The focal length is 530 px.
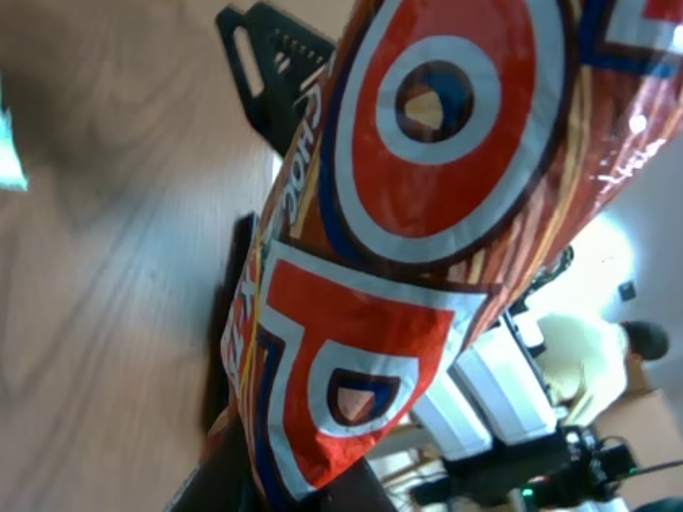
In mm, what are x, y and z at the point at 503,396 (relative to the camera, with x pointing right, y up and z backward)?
(144, -127, -499)

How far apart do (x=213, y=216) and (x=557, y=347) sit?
2.037 metres

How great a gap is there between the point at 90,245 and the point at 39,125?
9.6cm

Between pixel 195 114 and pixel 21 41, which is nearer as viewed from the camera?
pixel 21 41

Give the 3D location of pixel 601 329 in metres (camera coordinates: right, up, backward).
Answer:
(1.078, -0.310, -2.360)

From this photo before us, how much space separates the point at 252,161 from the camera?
748mm

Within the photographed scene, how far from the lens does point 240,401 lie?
74mm

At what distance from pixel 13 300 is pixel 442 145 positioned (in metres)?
0.297

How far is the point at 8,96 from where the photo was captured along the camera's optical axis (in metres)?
0.337

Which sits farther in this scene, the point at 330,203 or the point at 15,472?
the point at 15,472

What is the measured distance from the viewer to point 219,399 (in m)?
0.423

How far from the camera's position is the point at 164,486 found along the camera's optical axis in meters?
0.326

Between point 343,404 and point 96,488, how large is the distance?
10.90 inches

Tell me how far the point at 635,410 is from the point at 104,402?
4.241 m

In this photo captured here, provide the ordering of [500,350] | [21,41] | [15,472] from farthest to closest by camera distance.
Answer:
[500,350]
[21,41]
[15,472]

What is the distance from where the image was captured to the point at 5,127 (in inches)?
11.45

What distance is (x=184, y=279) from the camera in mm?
451

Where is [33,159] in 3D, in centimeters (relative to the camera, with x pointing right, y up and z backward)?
(-21.0, 6.6, -33.5)

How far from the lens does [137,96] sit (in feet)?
1.679

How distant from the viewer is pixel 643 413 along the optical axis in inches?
151.05

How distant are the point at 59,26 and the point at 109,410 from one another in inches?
13.28

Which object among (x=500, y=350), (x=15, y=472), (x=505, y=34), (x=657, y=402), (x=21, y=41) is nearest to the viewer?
(x=505, y=34)

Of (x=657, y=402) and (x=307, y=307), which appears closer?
(x=307, y=307)
